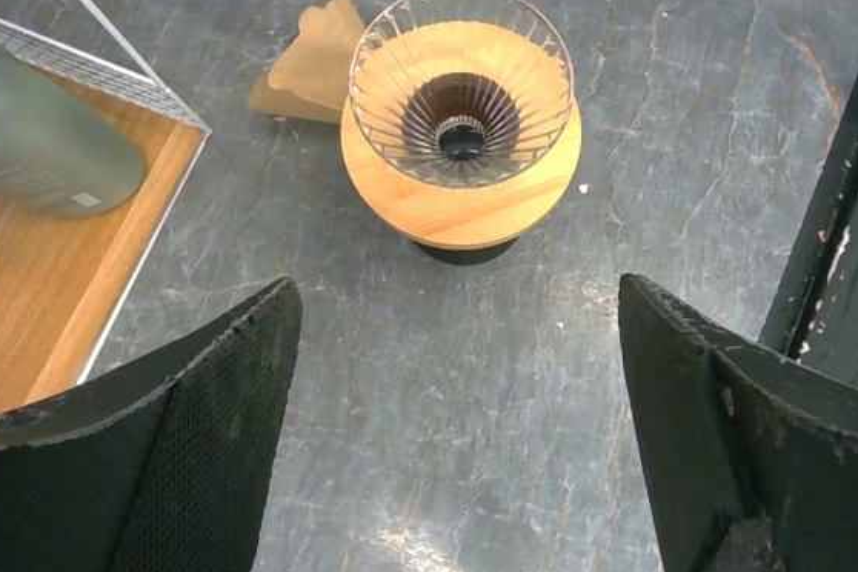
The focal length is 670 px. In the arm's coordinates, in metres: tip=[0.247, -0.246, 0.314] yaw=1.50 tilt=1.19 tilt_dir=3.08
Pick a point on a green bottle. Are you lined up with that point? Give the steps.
Green bottle: pixel (6, 122)
Spot straight below the gripper: (471, 377)
Gap right in the image ≈ -0.238 m
Gap up in the image ≈ 0.118 m
Image right, in the arm's axes = (cos(yaw), sin(yaw)) = (cos(1.50), sin(1.50)) = (0.071, 0.997)
Image up, in the arm's axes = (-sin(yaw), cos(yaw)) = (-0.997, 0.071)
Move = gap right × image right + gap up × image up = -0.238 × (0.071, 0.997) + 0.118 × (-0.997, 0.071) = (-0.135, -0.229) m
Goal = tip + move = (0.247, -0.246) + (-0.135, -0.229) = (0.112, -0.475) m
Distance to move = √((-0.135)² + (-0.229)²) = 0.266 m
Lined up (within 0.02 m)? 0.266 ≥ 0.02, so no
